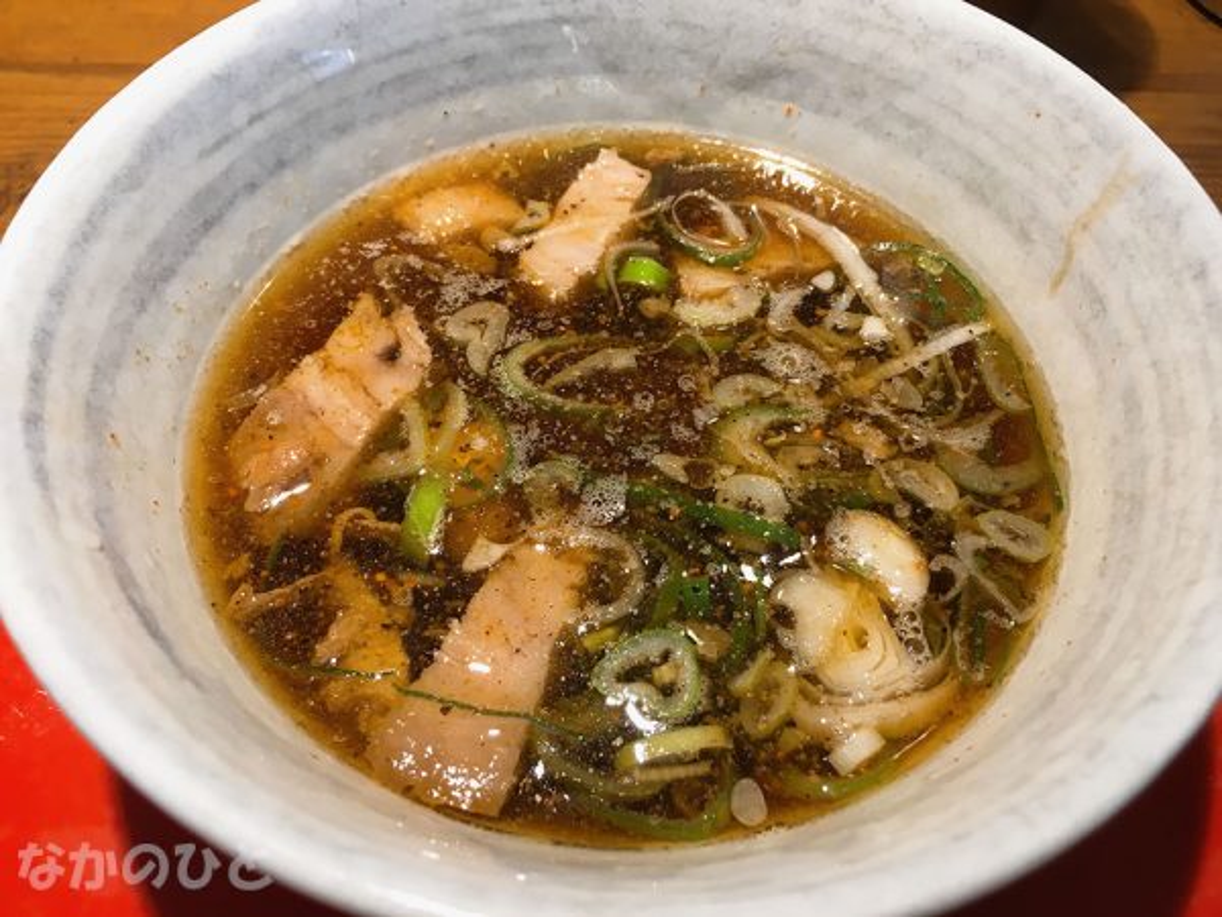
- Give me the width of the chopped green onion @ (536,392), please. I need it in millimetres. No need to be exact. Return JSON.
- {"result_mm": 11}
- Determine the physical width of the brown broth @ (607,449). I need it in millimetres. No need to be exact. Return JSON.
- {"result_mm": 134}
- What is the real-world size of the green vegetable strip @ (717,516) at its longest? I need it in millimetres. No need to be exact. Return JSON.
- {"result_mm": 27}
